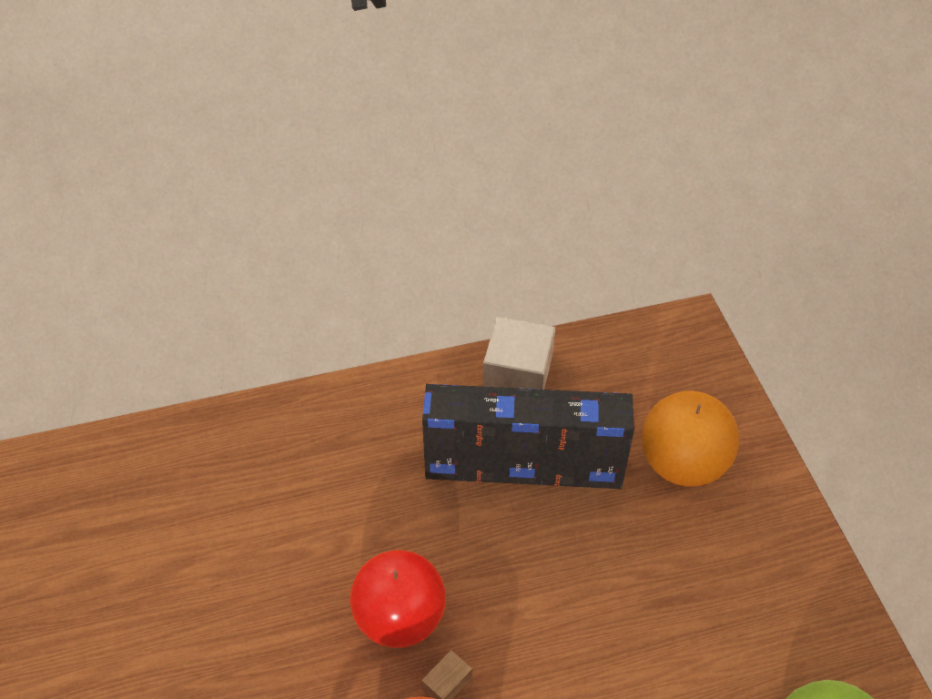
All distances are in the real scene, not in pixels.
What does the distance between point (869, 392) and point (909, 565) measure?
1.074 ft

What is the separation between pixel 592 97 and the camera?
234.7cm

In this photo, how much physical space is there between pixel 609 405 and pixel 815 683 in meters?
0.255

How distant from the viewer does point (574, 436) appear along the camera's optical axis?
86.7 centimetres

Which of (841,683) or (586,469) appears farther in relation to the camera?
(586,469)

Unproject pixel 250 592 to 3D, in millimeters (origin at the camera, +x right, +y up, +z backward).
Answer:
(-172, -194, -865)

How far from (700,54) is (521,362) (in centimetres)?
170.3

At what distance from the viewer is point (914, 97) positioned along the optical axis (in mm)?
2347

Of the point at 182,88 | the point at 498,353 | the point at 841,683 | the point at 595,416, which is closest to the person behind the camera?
the point at 841,683

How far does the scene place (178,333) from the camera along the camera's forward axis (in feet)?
6.321

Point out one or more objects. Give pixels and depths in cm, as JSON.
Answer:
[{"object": "box", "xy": [527, 436], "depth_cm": 87.1}]

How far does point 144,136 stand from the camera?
2265mm

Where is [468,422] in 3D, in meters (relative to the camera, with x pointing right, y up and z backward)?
(0.002, -0.058, -0.861)

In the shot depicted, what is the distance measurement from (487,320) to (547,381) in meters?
0.952

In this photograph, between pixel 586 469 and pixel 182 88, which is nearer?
pixel 586 469

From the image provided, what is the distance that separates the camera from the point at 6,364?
1882 millimetres

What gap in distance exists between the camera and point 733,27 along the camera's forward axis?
2.509m

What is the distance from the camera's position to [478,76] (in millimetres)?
2393
